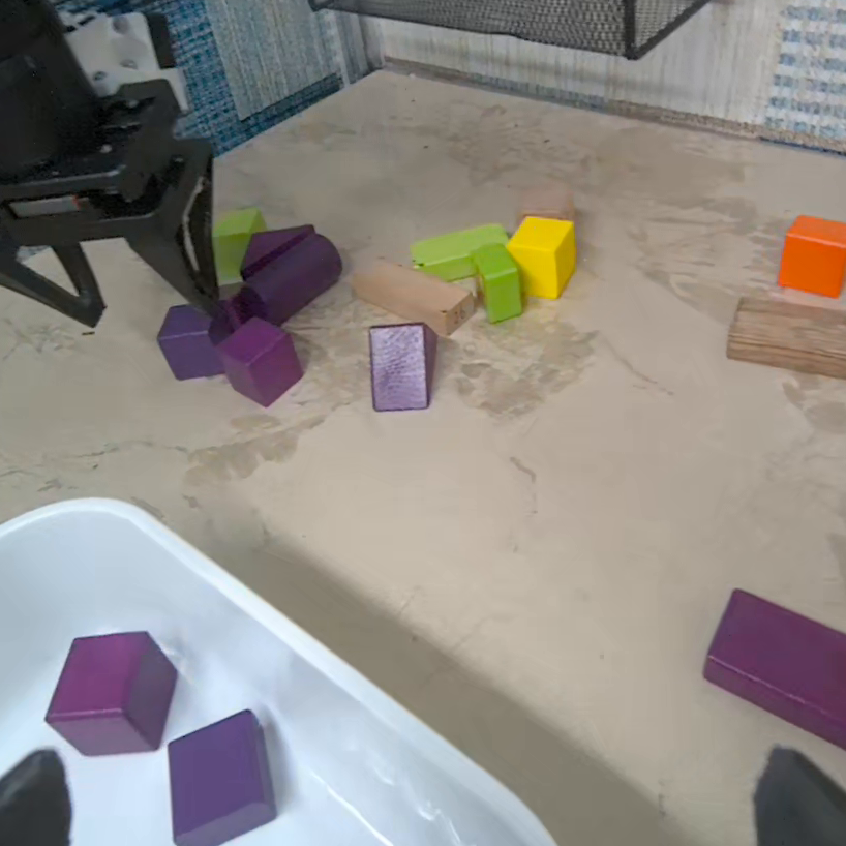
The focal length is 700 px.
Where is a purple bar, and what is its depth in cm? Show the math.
Location: (843, 688)
Edges: (801, 727), (844, 634)
Size in pixels = √((844 - 801)² + (727 - 634)²) = 102 px
Real size ≈ 3.1 cm
Distance = focal length · real size / size in pixels = 700 · 3.1 / 102 = 21.3 cm
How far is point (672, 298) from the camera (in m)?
0.381
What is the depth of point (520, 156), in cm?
52.9
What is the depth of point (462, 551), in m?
0.291
